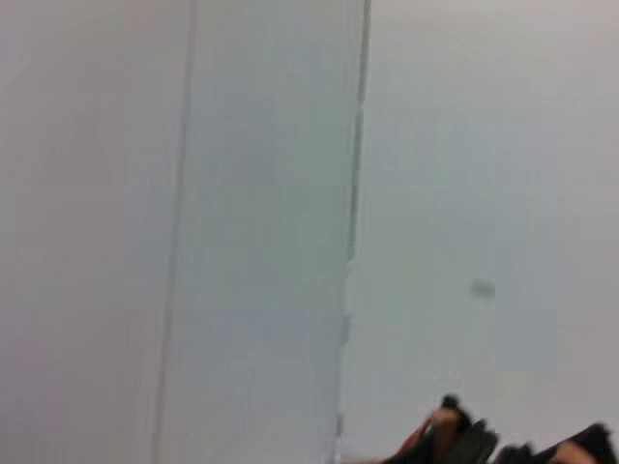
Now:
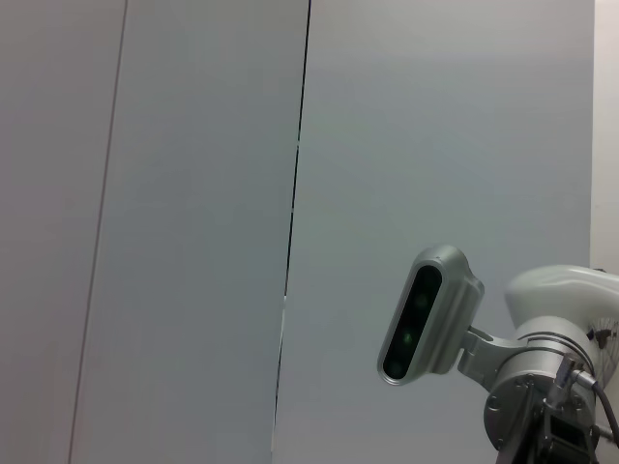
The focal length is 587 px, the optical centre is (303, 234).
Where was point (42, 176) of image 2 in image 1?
[138, 121]
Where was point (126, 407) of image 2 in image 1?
[218, 330]
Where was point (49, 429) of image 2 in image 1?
[156, 343]
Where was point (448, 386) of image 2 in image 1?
[521, 320]
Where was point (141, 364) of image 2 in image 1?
[230, 293]
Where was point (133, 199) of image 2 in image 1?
[216, 144]
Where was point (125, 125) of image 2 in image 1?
[205, 75]
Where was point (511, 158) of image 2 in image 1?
[584, 90]
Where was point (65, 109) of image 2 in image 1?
[154, 61]
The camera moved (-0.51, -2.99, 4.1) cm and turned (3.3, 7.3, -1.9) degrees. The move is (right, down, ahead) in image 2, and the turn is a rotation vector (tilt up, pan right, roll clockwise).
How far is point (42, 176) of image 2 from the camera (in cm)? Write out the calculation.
Match in image 1: (138, 121)
Lens distortion: small
With the camera's turn undone = (138, 121) rotated by (-3.3, -7.3, 1.9) degrees = (59, 145)
Parallax in y = 145 - 176 = -31 px
Pixels from centre = 145 - 234 = -89 px
Depth = (focal length · move down - pixels from centre · move ahead) / parallax = (587 · (-2.99) - (-89) · 4.1) / (-31) = (-1755.13 - (-364.9)) / (-31) = -1390.23 / (-31) = 44.8 cm
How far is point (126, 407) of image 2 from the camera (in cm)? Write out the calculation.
Match in image 1: (218, 330)
Lens distortion: small
With the camera's turn undone = (218, 330) rotated by (-3.3, -7.3, 1.9) degrees = (134, 364)
Parallax in y = 364 - 407 = -43 px
Pixels from centre = 364 - 234 = 130 px
Depth = (focal length · move down - pixels from centre · move ahead) / parallax = (587 · (-2.99) - 130 · 4.1) / (-43) = (-1755.13 - 533) / (-43) = -2288.13 / (-43) = 53.2 cm
